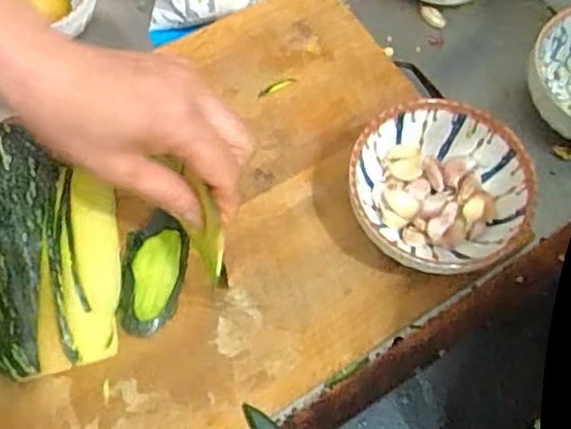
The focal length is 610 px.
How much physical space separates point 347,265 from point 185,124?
0.17 metres

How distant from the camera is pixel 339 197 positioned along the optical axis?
1.426 feet

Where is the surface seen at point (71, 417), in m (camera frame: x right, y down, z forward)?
(-0.128, 0.122, 0.365)

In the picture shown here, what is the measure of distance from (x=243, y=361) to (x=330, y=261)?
0.289ft

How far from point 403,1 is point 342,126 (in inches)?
6.20

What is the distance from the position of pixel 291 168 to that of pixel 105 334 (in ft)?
0.56

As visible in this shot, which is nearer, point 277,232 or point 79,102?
point 79,102

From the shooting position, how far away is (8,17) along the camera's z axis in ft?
0.91

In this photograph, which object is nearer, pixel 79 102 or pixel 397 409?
pixel 79 102

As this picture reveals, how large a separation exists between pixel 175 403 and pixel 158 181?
14.8cm

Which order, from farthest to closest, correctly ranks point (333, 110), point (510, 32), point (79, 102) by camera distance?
point (510, 32), point (333, 110), point (79, 102)

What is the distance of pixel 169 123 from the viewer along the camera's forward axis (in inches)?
11.06

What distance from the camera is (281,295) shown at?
1.321ft

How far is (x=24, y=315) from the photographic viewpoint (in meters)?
0.34

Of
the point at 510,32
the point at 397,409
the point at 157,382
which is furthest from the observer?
the point at 510,32

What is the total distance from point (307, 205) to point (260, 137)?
0.206 feet

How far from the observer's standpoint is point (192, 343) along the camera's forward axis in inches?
15.30

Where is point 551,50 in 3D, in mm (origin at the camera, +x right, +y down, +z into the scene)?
(212, -131, 485)

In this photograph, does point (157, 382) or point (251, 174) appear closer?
point (157, 382)

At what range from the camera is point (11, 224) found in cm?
35.1

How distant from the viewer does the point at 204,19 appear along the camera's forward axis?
486mm

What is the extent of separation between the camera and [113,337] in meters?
0.38

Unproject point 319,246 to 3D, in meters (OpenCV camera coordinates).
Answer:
(0.023, 0.022, 0.418)
